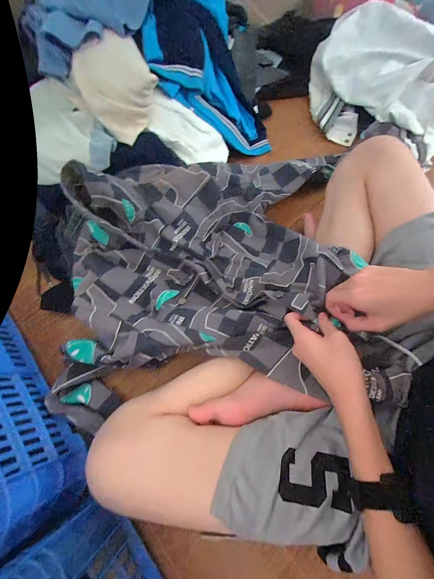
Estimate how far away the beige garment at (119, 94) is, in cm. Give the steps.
Opposite edges: (88, 41), (145, 129)
True size ~ 20.0 cm
Size in the image = sqrt((145 - 88)**2 + (129 - 41)**2) = 105 px
Focal length ~ 240 px
Distance from the camera = focal length * true size / size in the image = 240 * 20.0 / 105 = 45.7 cm
